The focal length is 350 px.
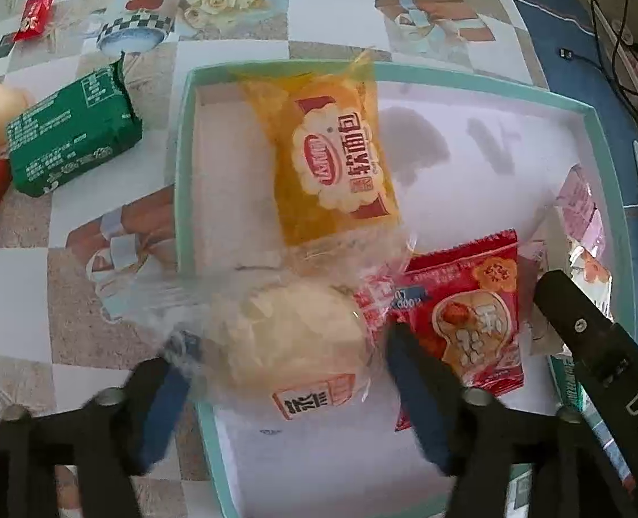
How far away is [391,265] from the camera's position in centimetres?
12.1

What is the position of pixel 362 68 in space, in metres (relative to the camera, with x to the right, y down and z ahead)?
(0.021, -0.085, 0.140)

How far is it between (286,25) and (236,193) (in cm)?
11.5

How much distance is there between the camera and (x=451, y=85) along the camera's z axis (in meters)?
0.18

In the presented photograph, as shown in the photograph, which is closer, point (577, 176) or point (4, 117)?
point (4, 117)

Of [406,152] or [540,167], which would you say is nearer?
[406,152]

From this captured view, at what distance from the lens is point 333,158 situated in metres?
0.12

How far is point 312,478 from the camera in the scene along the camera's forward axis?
15.6 centimetres

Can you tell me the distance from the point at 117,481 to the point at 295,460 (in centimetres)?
12.6

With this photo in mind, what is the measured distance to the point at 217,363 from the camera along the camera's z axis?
0.10 metres

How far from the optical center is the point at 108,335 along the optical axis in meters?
0.14

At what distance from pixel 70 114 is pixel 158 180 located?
5.9 centimetres

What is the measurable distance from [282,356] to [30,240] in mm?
151

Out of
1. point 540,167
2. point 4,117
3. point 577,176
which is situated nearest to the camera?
point 4,117

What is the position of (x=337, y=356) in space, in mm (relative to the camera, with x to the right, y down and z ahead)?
(6, 30, 105)

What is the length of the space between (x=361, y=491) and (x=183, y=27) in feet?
0.95

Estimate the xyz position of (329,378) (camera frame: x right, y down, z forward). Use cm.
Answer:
(0.4, 3.8, 10.7)

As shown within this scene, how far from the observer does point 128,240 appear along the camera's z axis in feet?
0.50

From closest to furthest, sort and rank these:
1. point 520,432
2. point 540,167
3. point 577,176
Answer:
1. point 520,432
2. point 577,176
3. point 540,167

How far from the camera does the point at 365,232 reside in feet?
0.41

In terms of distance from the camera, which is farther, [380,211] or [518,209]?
[518,209]

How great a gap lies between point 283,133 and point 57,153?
10.9 cm

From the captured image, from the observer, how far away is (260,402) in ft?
0.35
